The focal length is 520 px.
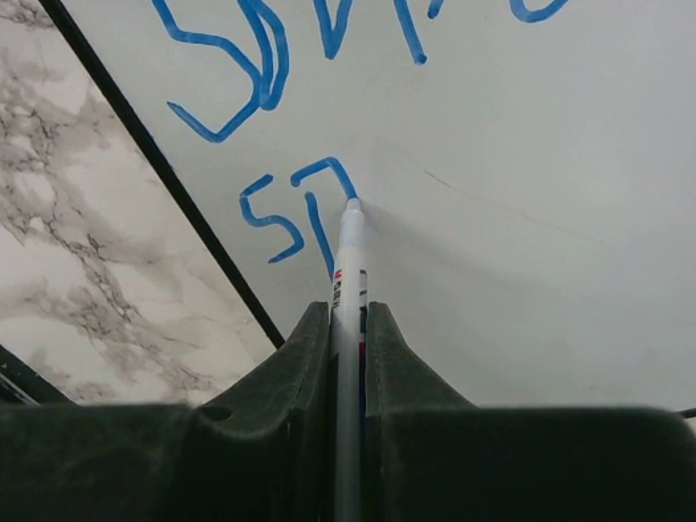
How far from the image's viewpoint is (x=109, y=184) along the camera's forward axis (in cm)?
37.3

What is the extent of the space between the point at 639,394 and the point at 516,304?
85 millimetres

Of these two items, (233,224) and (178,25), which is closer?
(178,25)

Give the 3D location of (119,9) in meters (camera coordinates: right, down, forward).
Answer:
(-0.066, -0.073, 0.151)

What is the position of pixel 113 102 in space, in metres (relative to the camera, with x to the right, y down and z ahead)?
(-0.075, -0.051, 0.168)

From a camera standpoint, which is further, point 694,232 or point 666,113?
point 694,232

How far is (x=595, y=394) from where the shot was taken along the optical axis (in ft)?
0.784

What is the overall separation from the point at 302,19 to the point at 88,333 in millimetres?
300

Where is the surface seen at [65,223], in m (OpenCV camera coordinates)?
(-0.202, -0.027, 0.381)

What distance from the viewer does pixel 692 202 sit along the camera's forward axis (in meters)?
0.176

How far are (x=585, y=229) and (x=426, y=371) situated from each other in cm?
12.2

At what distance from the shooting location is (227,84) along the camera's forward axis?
16.3 cm

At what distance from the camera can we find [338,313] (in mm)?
131

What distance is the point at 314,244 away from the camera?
198mm

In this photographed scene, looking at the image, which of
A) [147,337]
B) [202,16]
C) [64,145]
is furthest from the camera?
[64,145]

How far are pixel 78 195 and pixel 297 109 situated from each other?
10.89 inches

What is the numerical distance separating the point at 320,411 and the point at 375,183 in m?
0.117

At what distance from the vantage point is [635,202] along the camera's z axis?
17.8 centimetres

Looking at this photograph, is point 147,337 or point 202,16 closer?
point 202,16

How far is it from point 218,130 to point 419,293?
9.8cm

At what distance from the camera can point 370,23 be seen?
150 mm

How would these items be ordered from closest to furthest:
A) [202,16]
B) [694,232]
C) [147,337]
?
[202,16], [694,232], [147,337]

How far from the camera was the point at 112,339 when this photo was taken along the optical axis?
14.29 inches
